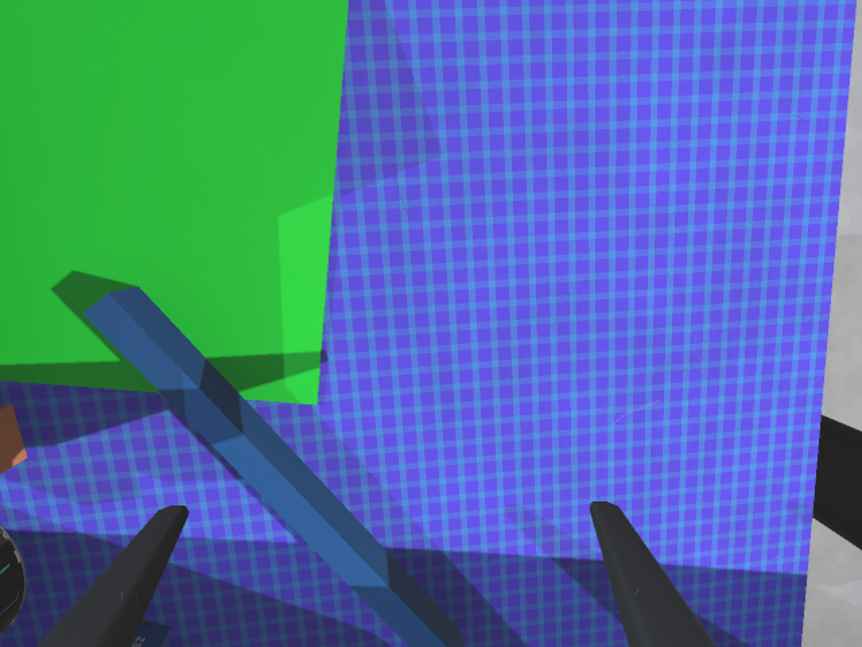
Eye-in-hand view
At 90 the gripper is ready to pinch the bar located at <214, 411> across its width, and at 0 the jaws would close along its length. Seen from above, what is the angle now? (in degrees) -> 53
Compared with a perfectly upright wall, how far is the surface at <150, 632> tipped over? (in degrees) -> 0
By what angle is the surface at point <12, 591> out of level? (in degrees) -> 90
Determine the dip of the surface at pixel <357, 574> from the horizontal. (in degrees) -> 0
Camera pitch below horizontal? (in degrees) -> 79
